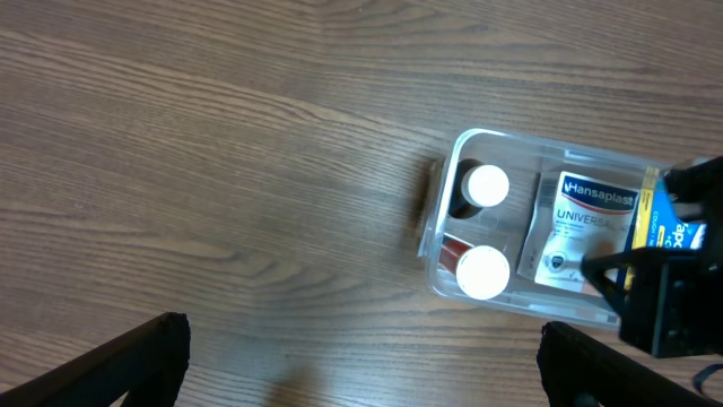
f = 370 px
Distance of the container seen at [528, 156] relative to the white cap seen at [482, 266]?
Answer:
That's roughly 4.9 inches.
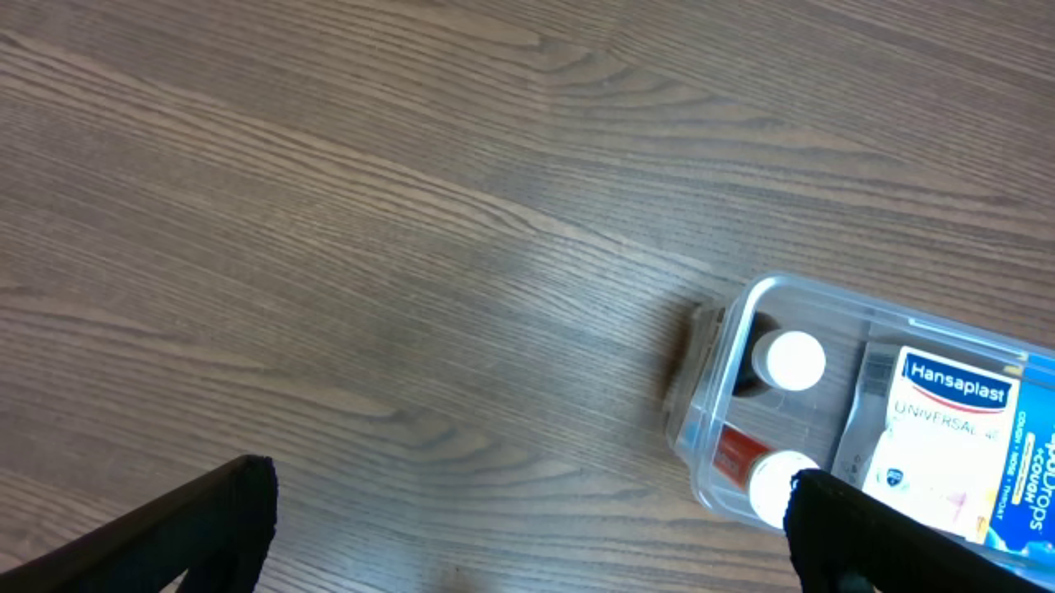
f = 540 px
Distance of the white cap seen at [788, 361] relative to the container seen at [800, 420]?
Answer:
That's roughly 5.7 inches.
